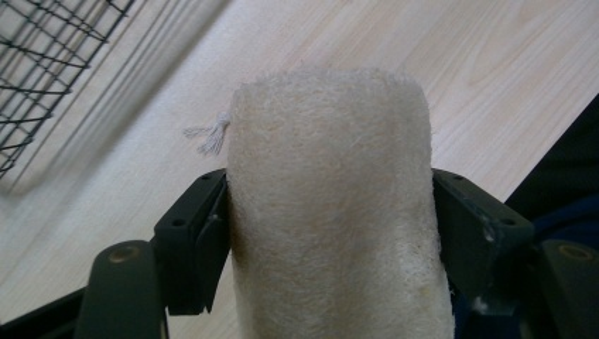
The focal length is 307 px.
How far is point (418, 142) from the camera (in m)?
0.085
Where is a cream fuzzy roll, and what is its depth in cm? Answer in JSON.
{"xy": [332, 205], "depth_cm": 7.7}
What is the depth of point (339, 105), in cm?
7.8
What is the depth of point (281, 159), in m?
0.078
